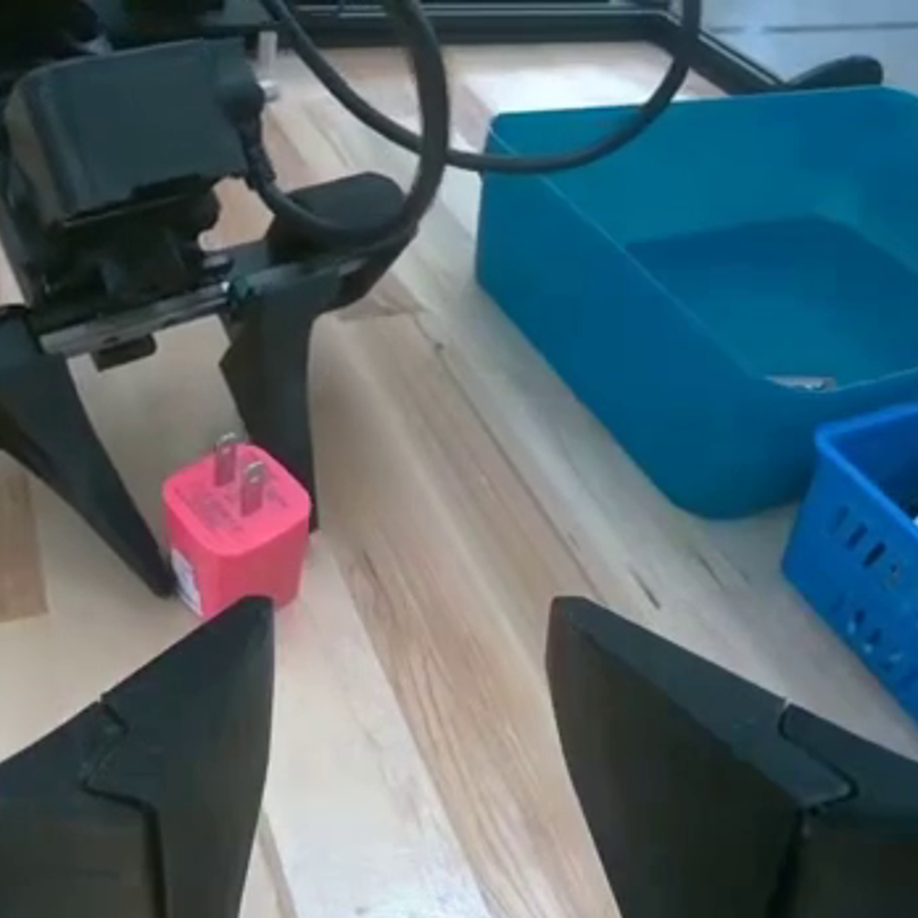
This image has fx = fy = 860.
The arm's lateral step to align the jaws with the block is 0.04 m left.
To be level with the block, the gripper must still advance 0.11 m.
